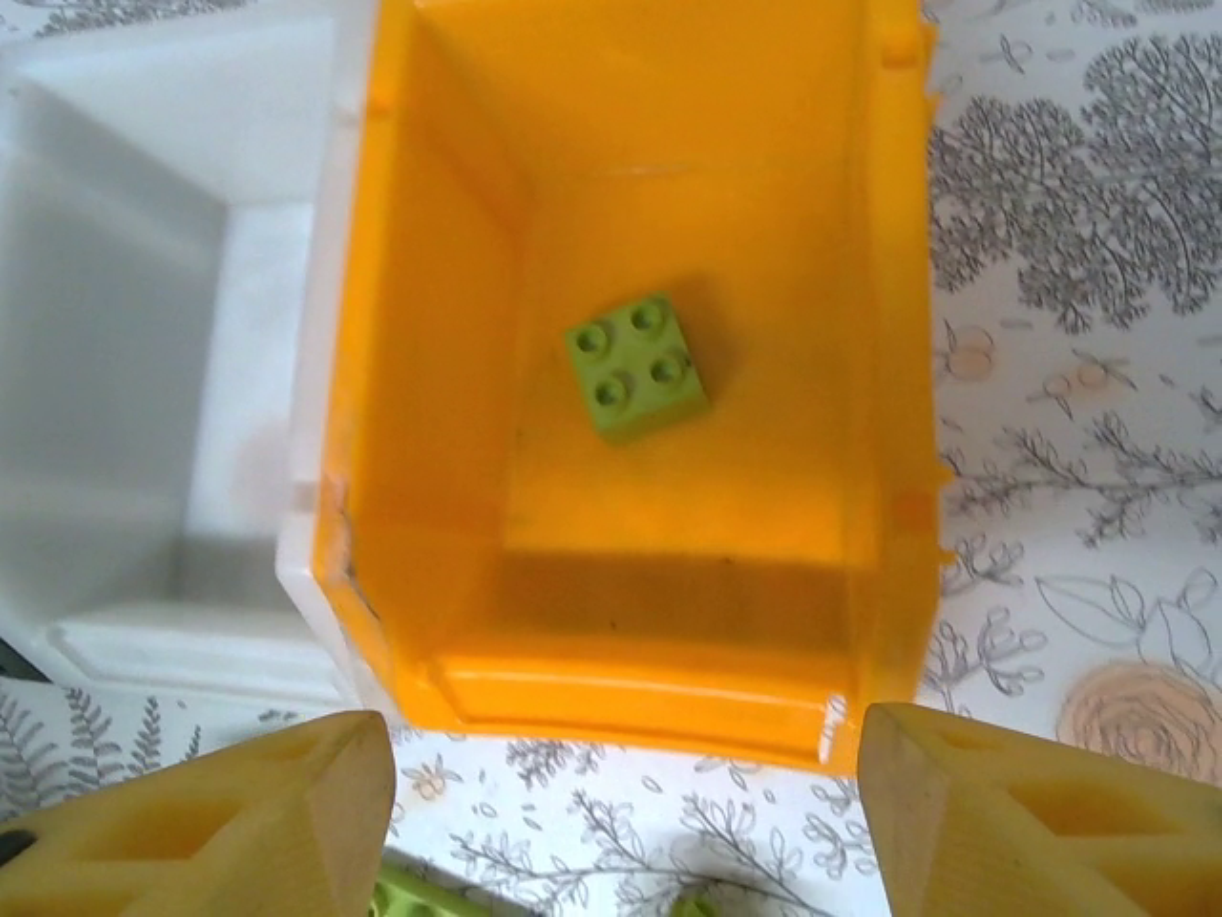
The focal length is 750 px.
Which is farther from the spot the photo was taken from, the white bin at (180, 153) or the small green brick at (631, 354)? white bin
Quick check: width of the small green brick at (631, 354)? I need it in centimetres. 3
For this image, determine the depth of the orange bin at (711, 583). I need it in centimetres. 21
